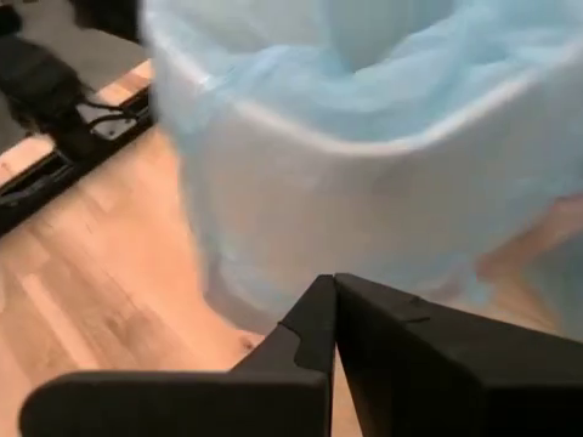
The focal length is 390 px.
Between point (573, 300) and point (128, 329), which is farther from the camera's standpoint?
point (128, 329)

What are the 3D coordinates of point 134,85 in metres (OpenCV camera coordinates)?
(-0.280, -0.237, 0.699)

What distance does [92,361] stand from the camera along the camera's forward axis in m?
0.400

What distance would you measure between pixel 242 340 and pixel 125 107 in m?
0.439

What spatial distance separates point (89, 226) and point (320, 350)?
1.738 feet

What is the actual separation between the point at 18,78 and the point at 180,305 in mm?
336

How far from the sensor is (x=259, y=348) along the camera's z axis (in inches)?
2.60

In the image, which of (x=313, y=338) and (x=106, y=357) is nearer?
(x=313, y=338)

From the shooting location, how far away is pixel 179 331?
40.3 centimetres

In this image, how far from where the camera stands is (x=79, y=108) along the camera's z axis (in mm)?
560

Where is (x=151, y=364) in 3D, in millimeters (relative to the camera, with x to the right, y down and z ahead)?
(-138, 145, 386)

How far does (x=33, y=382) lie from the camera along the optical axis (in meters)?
0.397

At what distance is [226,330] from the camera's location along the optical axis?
394 millimetres

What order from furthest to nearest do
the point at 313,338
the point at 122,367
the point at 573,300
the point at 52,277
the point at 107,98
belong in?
the point at 107,98
the point at 52,277
the point at 122,367
the point at 573,300
the point at 313,338

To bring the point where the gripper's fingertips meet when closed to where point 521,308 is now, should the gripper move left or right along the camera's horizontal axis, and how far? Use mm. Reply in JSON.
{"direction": "right", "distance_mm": 198}

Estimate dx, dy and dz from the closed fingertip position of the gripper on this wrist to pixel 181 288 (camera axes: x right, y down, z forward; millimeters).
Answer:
(-133, 58, 326)

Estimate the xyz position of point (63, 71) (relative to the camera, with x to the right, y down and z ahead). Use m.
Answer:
(-0.295, -0.191, 0.507)

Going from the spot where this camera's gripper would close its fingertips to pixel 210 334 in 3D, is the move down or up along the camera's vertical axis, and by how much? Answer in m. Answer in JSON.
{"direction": "down", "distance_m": 0.098}

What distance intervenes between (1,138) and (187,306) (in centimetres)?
226.4

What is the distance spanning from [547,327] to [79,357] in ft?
1.483

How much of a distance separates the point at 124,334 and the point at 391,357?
1.352 feet

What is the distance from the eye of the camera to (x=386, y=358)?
0.061m

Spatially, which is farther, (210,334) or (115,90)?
(115,90)

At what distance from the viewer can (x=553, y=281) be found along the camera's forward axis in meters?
0.355

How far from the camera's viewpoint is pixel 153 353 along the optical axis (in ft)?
1.289

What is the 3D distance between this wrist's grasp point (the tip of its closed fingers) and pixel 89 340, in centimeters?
39.6

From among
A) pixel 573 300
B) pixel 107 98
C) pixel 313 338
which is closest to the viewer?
pixel 313 338
